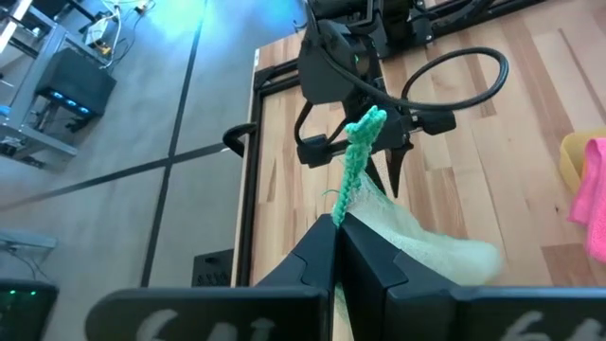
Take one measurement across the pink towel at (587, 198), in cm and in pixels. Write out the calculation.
Real size: about 13.5 cm
Edges: (587, 144), (587, 251)
Size in pixels = 251 - 144 = 107 px
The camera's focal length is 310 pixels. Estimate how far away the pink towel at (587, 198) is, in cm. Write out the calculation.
Distance = focal length * real size / size in pixels = 310 * 13.5 / 107 = 39.1 cm
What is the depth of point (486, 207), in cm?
47.5
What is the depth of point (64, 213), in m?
2.577
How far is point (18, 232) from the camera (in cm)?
234.4
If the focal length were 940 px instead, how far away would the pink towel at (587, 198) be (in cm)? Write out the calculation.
Distance = focal length * real size / size in pixels = 940 * 13.5 / 107 = 118.6 cm
